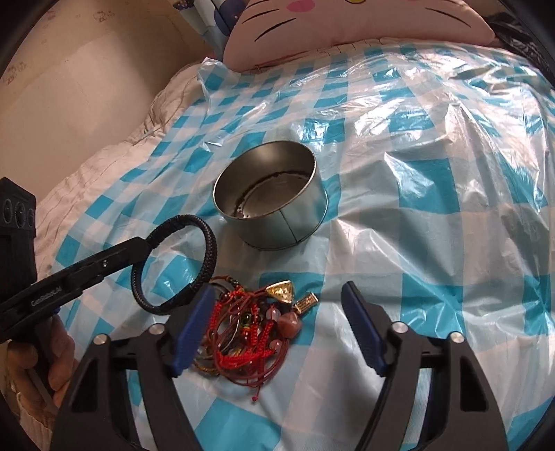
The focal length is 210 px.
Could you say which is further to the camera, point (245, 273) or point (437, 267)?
point (245, 273)

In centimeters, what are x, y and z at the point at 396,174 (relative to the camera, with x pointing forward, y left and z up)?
(16.0, -10.1, 5.0)

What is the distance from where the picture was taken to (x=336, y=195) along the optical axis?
0.627 ft

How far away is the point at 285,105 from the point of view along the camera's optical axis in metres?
0.365

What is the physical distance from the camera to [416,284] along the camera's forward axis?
0.115 m

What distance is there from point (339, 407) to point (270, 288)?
0.094 meters

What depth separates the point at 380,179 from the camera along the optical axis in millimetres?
168

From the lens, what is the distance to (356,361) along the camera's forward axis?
10.0cm

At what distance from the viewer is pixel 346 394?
8.7 centimetres

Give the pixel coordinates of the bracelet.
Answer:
[210,249]

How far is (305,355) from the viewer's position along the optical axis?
0.116 meters

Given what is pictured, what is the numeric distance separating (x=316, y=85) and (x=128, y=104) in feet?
2.511

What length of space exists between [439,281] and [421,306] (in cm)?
2.6

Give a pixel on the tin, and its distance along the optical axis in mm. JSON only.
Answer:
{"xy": [305, 217], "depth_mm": 169}

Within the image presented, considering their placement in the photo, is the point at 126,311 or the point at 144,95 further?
the point at 144,95

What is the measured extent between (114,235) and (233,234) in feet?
0.774

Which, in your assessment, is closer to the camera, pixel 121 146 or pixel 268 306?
pixel 268 306

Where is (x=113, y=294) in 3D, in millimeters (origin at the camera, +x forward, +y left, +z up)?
(217, 224, -84)

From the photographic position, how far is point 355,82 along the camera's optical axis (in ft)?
1.083
